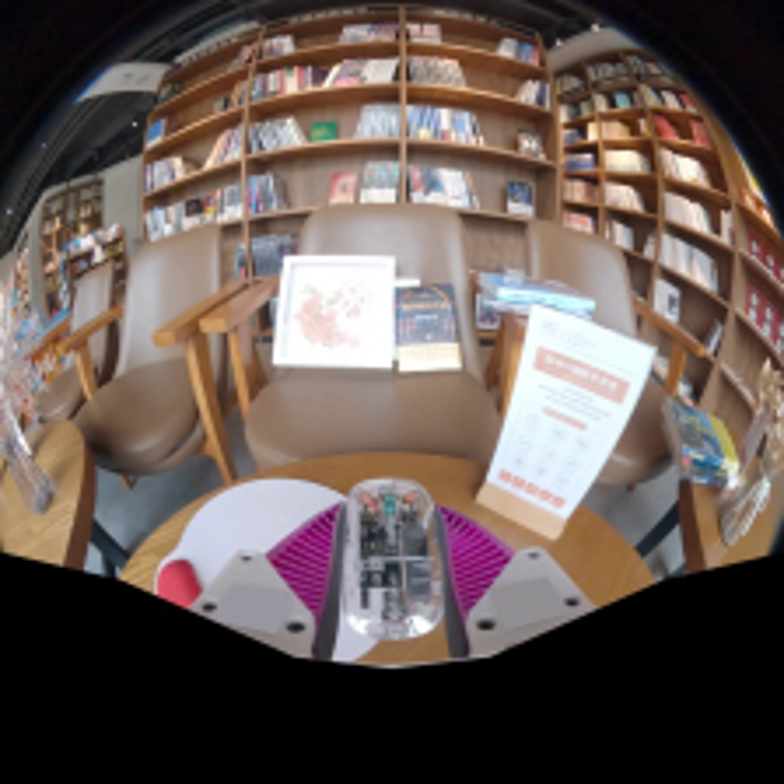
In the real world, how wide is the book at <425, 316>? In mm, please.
148 mm

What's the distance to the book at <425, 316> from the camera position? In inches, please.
29.2 in

